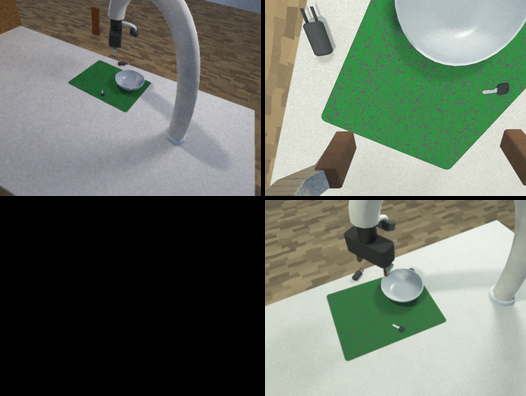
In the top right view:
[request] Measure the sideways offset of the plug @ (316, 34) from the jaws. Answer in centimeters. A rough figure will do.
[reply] 13cm to the left, roughly.
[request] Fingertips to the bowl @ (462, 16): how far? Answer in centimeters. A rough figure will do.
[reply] My estimate: 19cm.
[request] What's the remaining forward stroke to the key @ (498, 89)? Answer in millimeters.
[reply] That'd be 169mm.
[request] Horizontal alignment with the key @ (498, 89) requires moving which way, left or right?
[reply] Right!
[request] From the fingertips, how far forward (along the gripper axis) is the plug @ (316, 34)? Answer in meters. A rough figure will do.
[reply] Roughly 0.15m.
